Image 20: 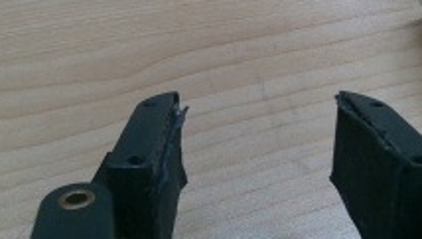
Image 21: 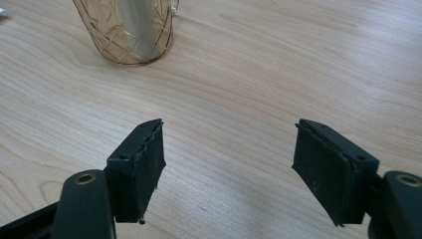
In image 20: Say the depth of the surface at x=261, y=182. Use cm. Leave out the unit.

14.6

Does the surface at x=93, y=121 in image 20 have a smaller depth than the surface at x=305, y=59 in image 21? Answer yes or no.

yes

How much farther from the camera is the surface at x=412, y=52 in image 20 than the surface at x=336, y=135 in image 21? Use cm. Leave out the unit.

9.3

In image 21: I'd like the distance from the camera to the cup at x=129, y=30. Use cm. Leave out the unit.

16.5

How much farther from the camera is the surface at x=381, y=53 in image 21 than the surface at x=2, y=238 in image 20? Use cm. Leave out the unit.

7.8

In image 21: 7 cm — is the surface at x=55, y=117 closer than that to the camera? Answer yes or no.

no

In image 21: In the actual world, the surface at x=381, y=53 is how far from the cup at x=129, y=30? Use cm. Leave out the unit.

23.9

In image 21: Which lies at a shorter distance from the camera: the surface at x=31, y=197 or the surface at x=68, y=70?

surface at x=31, y=197

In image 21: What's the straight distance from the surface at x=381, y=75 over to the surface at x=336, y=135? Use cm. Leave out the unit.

16.7

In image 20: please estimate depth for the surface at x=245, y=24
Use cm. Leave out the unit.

18.4

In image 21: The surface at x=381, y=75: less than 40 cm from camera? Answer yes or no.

yes

